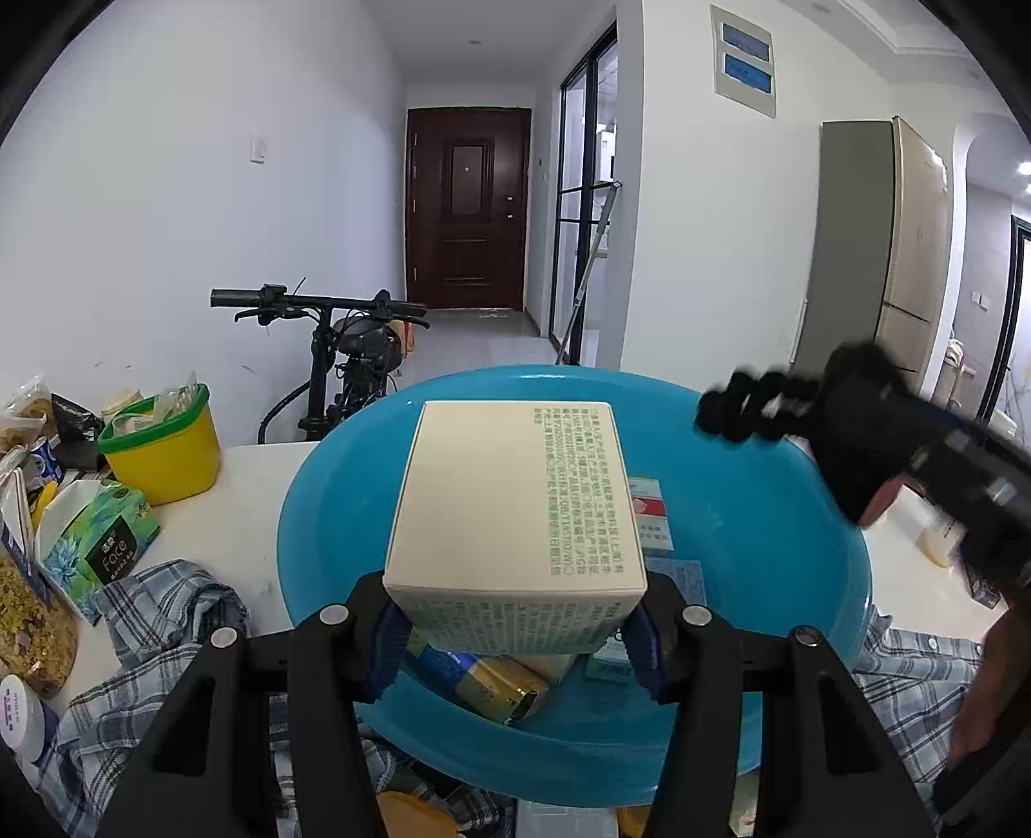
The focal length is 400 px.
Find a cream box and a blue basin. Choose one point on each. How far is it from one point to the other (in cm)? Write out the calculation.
Cream box: at (516, 510), depth ≈ 8.8 cm
Blue basin: at (761, 535), depth ≈ 24.8 cm
Difference in the image plane ≈ 19.4 cm
Depth difference = 24.8 − 8.8 = 16.0 cm
Straight-line distance = √(difference in the image plane² + depth difference²) = √(19.4² + 16.0²) = 25.1 cm
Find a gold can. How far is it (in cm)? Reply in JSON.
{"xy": [497, 693], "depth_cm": 14.8}
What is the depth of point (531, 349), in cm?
316.4
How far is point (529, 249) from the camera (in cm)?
363.8
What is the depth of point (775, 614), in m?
0.186
